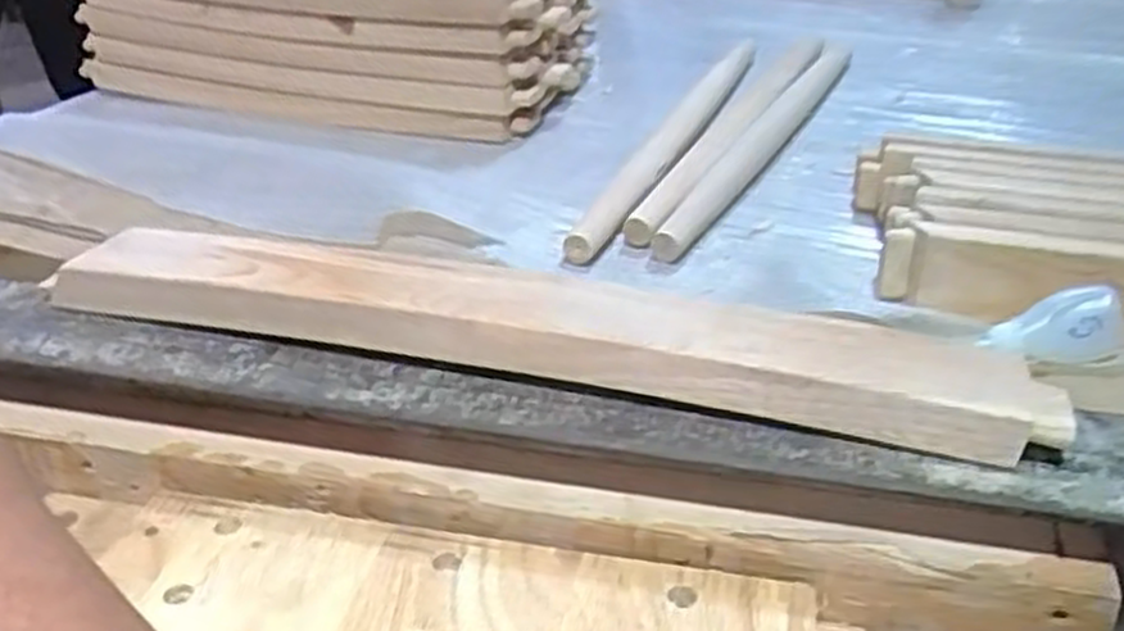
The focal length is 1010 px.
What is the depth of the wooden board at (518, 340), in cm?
38.0
